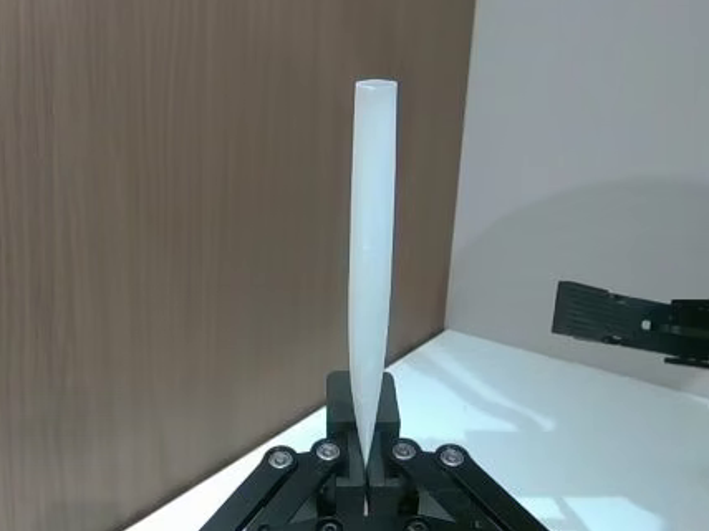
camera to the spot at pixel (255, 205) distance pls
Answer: 0.508 m
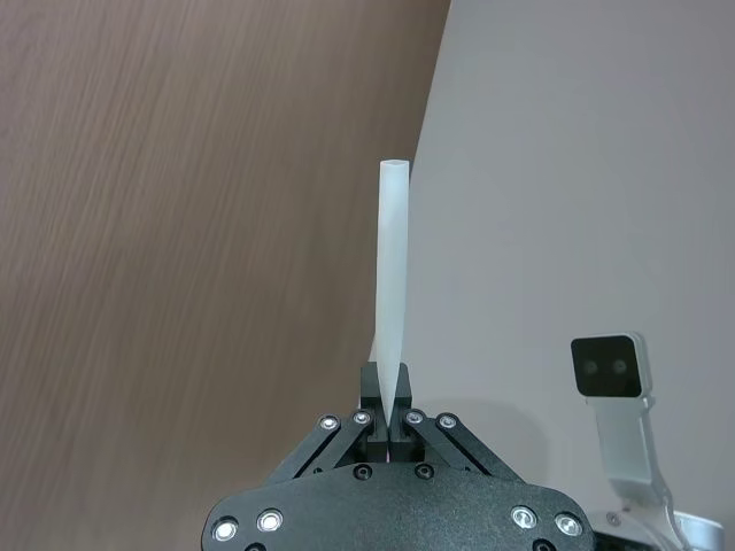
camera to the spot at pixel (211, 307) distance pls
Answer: 0.471 m
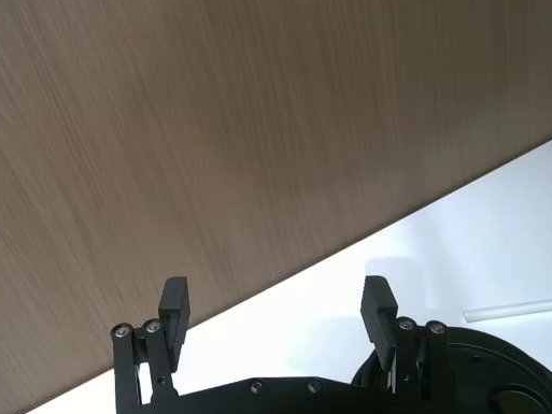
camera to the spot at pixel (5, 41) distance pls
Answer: 0.278 m
